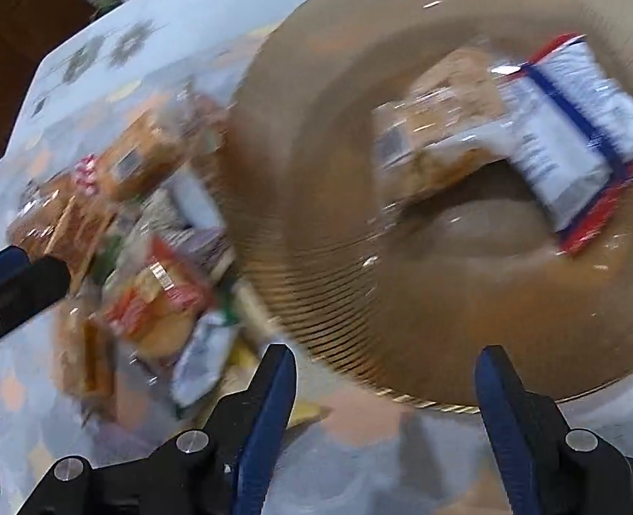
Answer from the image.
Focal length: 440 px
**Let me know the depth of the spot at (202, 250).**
27.0 cm.

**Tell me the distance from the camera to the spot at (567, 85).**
18.6 cm.

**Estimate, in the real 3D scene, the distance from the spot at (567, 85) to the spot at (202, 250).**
23.3 cm.

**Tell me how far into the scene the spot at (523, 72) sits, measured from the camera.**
20.4 cm.

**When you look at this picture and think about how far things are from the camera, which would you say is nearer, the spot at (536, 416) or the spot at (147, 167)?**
The spot at (536, 416).

